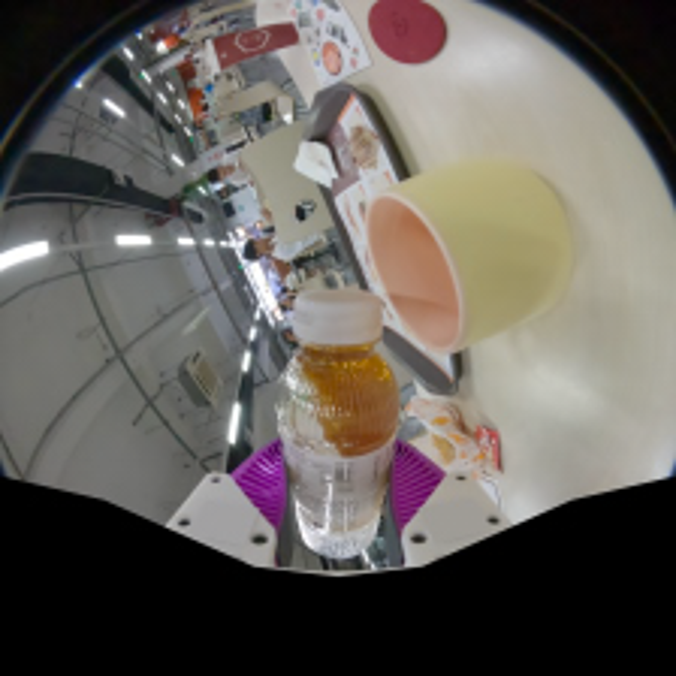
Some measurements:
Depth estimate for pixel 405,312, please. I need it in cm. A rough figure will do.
About 15 cm from the camera.
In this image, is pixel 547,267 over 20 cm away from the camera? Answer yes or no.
no
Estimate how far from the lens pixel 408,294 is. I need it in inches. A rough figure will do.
Looks like 6 in.
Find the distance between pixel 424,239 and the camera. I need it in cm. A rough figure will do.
14 cm or so.
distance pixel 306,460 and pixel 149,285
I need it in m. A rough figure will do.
Straight line: 5.92 m.
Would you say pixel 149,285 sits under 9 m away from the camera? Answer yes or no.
yes
